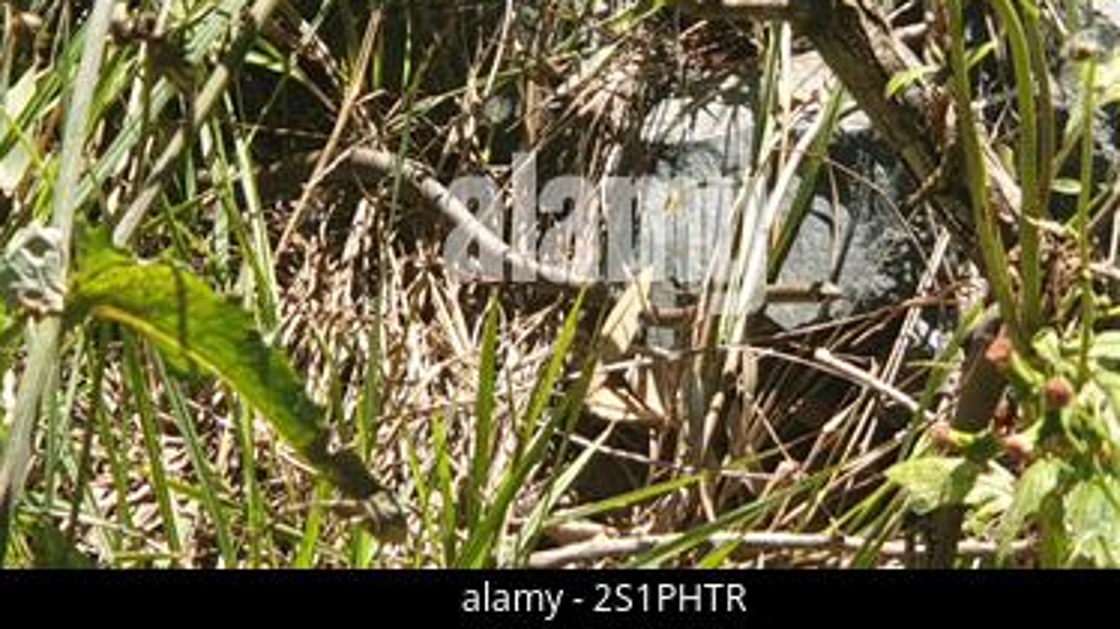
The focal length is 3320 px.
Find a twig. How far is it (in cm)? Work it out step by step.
Pixel: (753, 546)
Endpoints: (531, 558), (1028, 540)
Apparent span = √((1028 − 531)² + (558 − 540)²) = 497 px
True span ≈ 17.6 cm
Distance = focal length × true span / apparent span = 3320 × 17.6 / 497 = 117.6 cm
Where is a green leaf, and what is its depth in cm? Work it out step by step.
Pixel: (211, 348)
Endpoints: (82, 247), (378, 486)
Apparent span = √((378 − 82)² + (486 − 247)²) = 380 px
True span ≈ 10.3 cm
Distance = focal length × true span / apparent span = 3320 × 10.3 / 380 = 90.0 cm
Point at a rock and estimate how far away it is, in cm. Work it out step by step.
Pixel: (831, 223)
Endpoints: (648, 121), (917, 274)
Apparent span = √((917 − 648)² + (274 − 121)²) = 309 px
True span ≈ 13.0 cm
Distance = focal length × true span / apparent span = 3320 × 13.0 / 309 = 139.7 cm
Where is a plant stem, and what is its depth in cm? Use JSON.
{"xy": [1025, 157], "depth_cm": 104.4}
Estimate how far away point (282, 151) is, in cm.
145.5
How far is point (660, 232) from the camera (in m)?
1.402
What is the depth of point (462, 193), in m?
1.426
